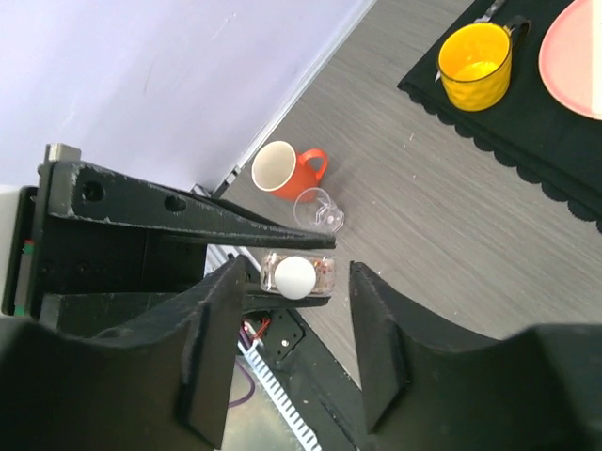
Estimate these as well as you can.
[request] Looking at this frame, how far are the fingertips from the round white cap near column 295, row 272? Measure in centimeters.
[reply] 1.4 cm
